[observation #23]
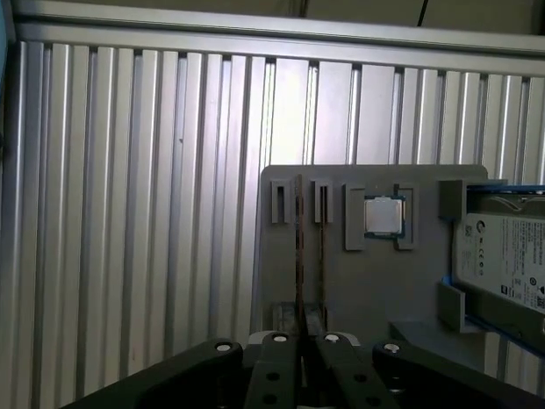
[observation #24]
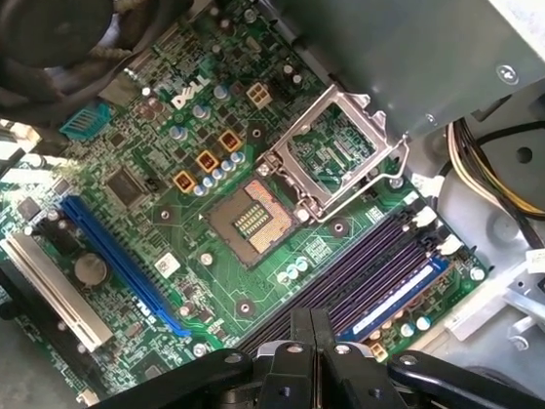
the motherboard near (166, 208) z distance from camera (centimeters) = 23.9
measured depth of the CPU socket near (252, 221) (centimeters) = 23.3
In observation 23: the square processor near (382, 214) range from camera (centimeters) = 30.0
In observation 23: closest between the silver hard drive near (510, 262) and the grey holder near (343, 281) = silver hard drive
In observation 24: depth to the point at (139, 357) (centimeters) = 24.3
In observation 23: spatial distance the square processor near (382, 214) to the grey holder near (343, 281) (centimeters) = 6.9
